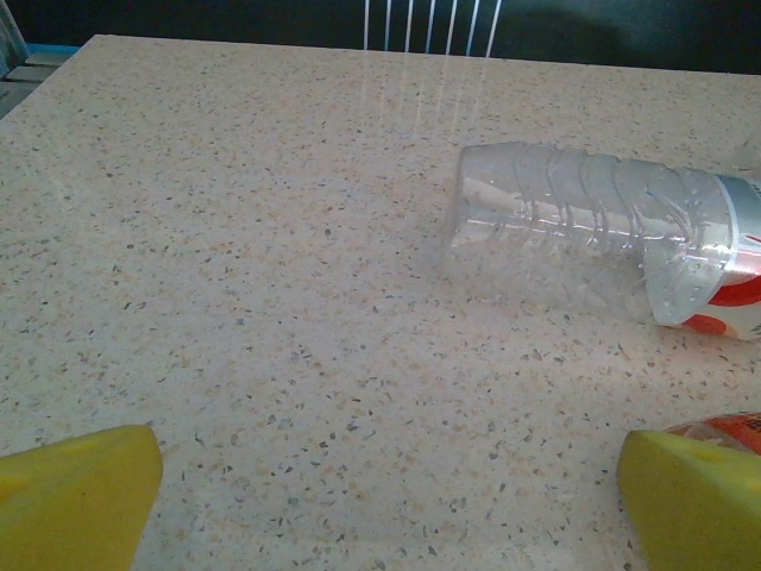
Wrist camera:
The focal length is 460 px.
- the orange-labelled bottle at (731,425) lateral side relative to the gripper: right
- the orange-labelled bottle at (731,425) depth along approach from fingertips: 1.1 in
